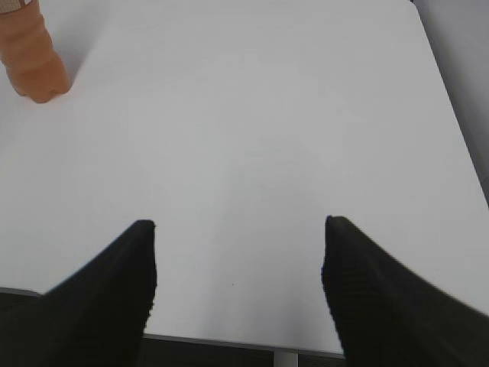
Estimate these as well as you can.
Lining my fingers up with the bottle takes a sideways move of 22.0 centimetres to the left.
